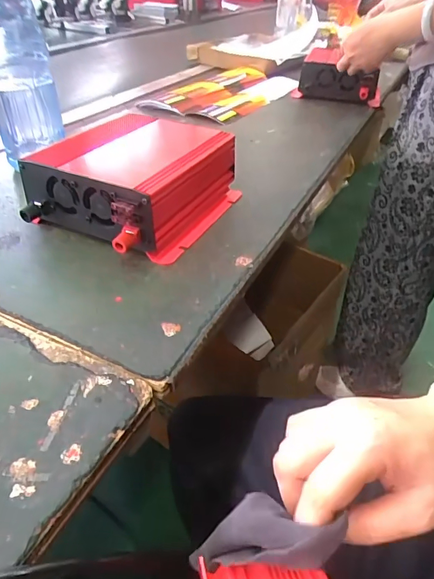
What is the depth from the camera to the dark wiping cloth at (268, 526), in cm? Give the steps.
Edge pixels: (211, 533), (346, 532)
Actual span across the line of sight: about 7.3 cm
Span in the image = sqrt((346 - 211)^2 + (533 - 532)^2) = 135 px
Focal length: about 420 px
Distance from the camera = focal length * actual span / span in the image = 420 * 7.3 / 135 = 22.7 cm
